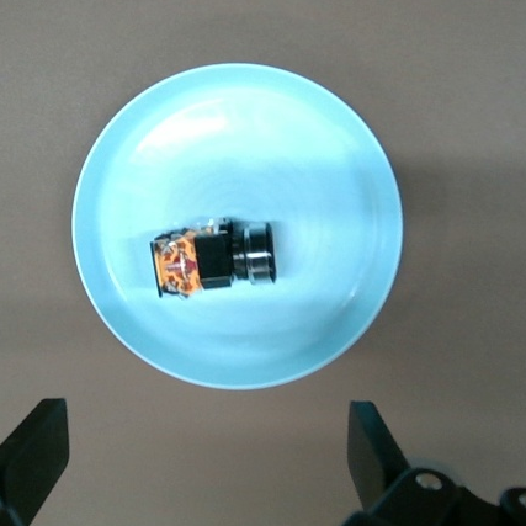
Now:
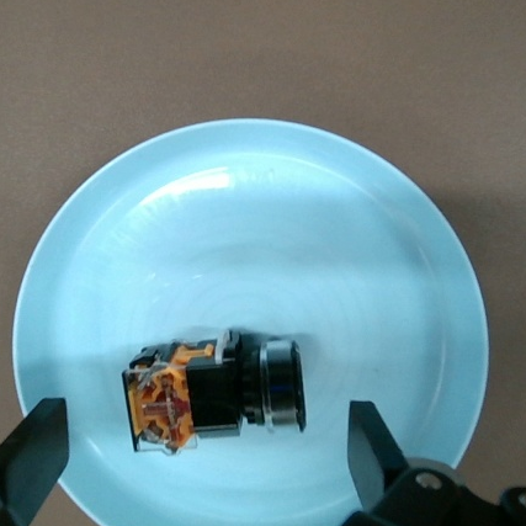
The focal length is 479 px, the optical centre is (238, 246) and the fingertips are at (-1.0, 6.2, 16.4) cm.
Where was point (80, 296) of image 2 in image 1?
[117, 195]
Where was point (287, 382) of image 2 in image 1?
[262, 249]
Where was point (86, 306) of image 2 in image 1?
[122, 202]
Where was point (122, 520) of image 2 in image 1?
[150, 347]
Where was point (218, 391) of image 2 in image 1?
[216, 254]
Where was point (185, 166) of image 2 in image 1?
[192, 99]
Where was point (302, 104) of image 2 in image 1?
[276, 52]
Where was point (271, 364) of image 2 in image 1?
[252, 236]
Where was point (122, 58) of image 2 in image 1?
[143, 19]
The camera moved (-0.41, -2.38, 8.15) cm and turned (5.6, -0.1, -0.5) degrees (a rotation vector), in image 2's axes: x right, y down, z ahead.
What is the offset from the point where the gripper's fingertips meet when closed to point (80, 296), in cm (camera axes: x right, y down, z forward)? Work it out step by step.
Match in image 1: (117, 195)
Lens distortion: small
With the camera's turn undone = (117, 195) rotated by (-5.6, 0.1, 0.5) degrees = (119, 241)
Shift in y = 241 − 296 = -55 px
Pixels from centre = 241 − 246 = -5 px
Depth = (focal length × move down − pixels from centre × move ahead) / shift = (479 × (-2.38) − (-5) × 8.15) / (-55) = (-1140.02 − (-40.75)) / (-55) = -1099.27 / (-55) = 20.0 cm
Right of the camera = (x − centre x) × depth / focal length = (80 − 238) × 20.0 / 479 = -6.6 cm
Down from the camera = (y − centre y) × depth / focal length = (296 − 246) × 20.0 / 479 = 2.1 cm
Offset = (right, down, depth) − fingertips = (-6.6, 2.1, 20.0) − (-1.0, 6.2, 16.4) = (-5.6, -4.1, 3.6) cm
Would closing now pinch that exact spot? no
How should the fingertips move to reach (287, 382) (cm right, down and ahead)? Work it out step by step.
Match in image 1: (262, 249)
Lens distortion: small
With the camera's turn undone = (262, 249) rotated by (-5.6, 0.1, 0.5) degrees = (263, 296)
Shift in y = 296 − 382 = -86 px
Pixels from centre = 296 − 246 = 50 px
Depth = (focal length × move down − pixels from centre × move ahead) / shift = (479 × (-2.38) − 50 × 8.15) / (-86) = (-1140.02 − 407.5) / (-86) = -1547.52 / (-86) = 18.0 cm
Right of the camera = (x − centre x) × depth / focal length = (287 − 238) × 18.0 / 479 = 1.8 cm
Down from the camera = (y − centre y) × depth / focal length = (382 − 246) × 18.0 / 479 = 5.1 cm
Offset = (right, down, depth) − fingertips = (1.8, 5.1, 18.0) − (-1.0, 6.2, 16.4) = (2.8, -1.1, 1.6) cm
Would closing now pinch that exact spot? no
